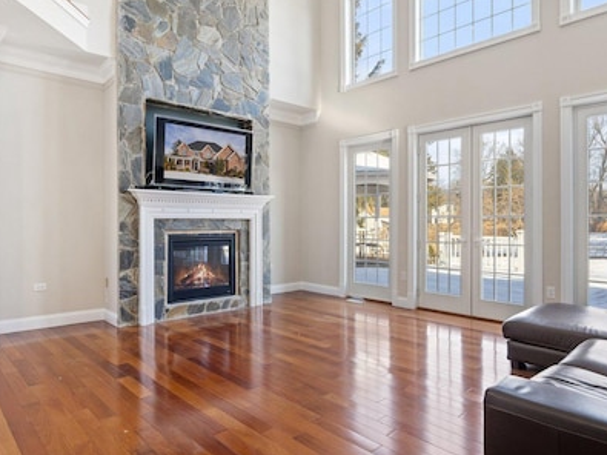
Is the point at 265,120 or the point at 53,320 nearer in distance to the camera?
the point at 53,320

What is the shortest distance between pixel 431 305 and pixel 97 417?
423cm

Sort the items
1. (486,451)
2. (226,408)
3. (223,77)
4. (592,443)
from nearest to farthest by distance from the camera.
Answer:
(592,443), (486,451), (226,408), (223,77)

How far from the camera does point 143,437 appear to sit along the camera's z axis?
2446 millimetres

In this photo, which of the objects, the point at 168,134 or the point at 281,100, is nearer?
the point at 168,134

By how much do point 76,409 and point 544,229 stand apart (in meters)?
4.58

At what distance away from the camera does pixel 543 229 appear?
4.69m

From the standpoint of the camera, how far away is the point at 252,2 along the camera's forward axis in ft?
20.2

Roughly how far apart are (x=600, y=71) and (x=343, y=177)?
351cm

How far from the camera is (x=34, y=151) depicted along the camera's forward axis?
4918 mm

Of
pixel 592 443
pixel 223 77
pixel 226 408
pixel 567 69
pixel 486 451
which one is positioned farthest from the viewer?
pixel 223 77

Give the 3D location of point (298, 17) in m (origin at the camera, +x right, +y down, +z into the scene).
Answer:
(-0.07, -3.34, 6.97)

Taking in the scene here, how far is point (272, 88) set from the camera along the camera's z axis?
260 inches

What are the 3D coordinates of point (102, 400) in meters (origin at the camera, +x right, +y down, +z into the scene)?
(-1.34, 1.15, 2.96)

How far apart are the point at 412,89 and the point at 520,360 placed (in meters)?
3.81

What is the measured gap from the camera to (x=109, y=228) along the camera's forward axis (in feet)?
17.1

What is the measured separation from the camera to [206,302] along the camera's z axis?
223 inches

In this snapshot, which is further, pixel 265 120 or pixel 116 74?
pixel 265 120

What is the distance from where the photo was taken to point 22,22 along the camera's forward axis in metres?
4.14

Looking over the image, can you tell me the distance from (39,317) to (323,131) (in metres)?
4.72

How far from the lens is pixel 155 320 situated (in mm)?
5181

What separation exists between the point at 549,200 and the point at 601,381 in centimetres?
295

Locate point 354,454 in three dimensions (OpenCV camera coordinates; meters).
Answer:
(0.26, 1.15, 2.23)
